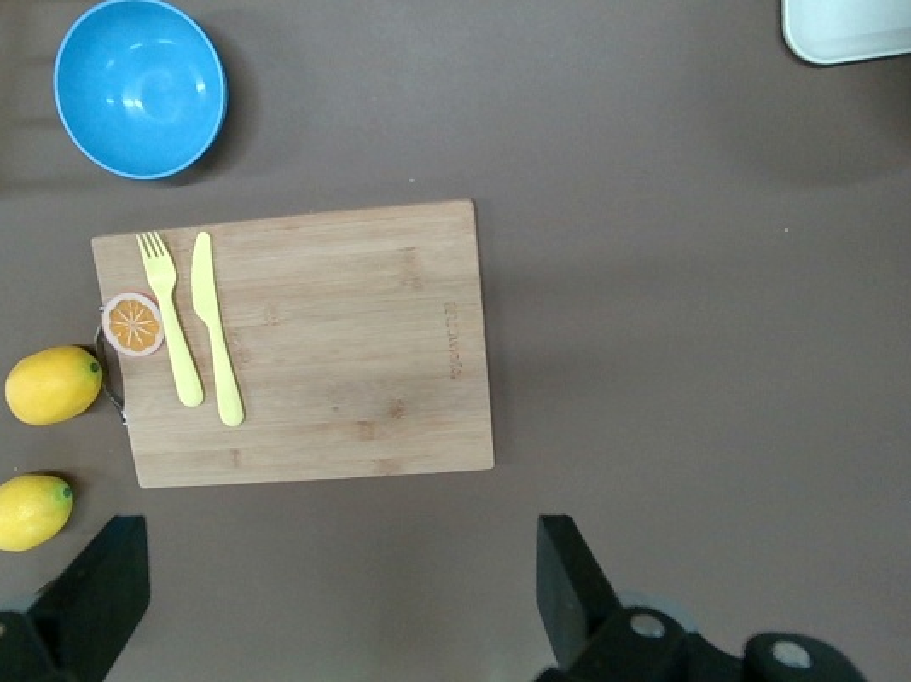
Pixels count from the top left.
Query: Suppose you drive the end effector forward by 800 millimetres. Would you still come up short of the yellow knife? Write 1 for yes and 0 for no.
Result: 0
Query: Robot, how far forward along the gripper's axis is the cutting board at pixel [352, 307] from your fingertips?
Result: roughly 405 millimetres
Query: How should I move — left/right, up/down — so the gripper aims at the yellow knife?
Result: 148 millimetres left / 19 millimetres up
Query: Gripper pointing at the cutting board with under 33 millimetres of offset from its axis? Write 1 for yes and 0 for no.
Result: 1
